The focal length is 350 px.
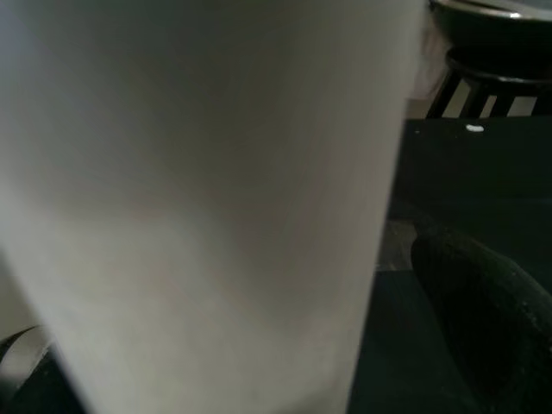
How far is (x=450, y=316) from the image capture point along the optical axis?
0.078 m

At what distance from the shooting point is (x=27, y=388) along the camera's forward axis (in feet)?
0.226

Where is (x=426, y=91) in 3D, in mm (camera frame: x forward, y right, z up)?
(1080, 462, 355)

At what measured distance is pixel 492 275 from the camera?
0.069 m

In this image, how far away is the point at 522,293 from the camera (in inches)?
2.51

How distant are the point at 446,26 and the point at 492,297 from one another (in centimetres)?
98.3

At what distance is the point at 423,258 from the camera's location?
3.51 inches

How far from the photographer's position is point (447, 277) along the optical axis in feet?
0.264

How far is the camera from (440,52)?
1.000 m

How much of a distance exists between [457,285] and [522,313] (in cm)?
1.5

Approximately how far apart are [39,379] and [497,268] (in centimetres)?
9.6

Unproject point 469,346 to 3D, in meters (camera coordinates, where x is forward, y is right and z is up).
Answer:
(0.071, 0.039, -0.029)

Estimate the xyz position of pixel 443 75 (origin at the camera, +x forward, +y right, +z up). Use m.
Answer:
(1.040, 0.497, 0.392)

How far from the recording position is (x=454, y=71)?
0.873 metres

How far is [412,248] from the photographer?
95 millimetres
